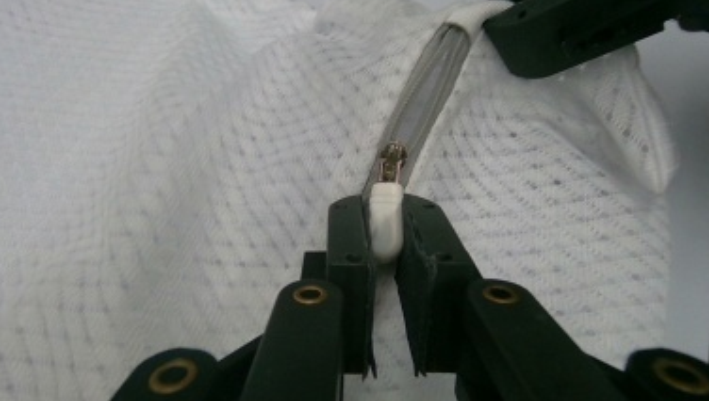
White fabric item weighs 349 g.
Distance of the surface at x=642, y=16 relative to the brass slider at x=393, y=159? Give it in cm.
Approximately 8.8cm.
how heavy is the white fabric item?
349 g
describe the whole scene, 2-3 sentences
White fabric with a mesh-like pattern fills most of the view, with a grey-lined zipper running up towards the top. A dark gripper with brass-coloured rings at its joints has the zipper's white pull between its jaws. Another dark piece reaches in at the top right, by the upper end of the zipper, and a plain pale grey surface shows at the right edge.
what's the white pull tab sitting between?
It's between the two dark jaws of the gripper.
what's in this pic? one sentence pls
A dark gripper is holding the white pull tab of a zipper on white textured fabric, with another dark gripper part at the top right.
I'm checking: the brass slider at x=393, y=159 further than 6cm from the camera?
Yes.
